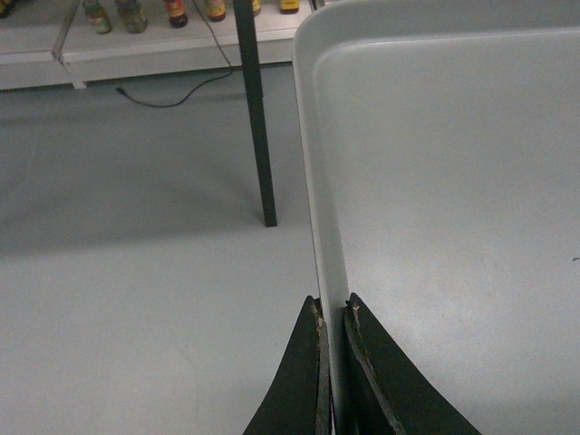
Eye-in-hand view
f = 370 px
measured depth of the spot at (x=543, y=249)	12 cm
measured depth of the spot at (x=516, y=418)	10 cm
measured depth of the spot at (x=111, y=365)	89 cm
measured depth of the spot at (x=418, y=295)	10 cm
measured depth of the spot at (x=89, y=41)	129 cm
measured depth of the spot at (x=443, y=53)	16 cm
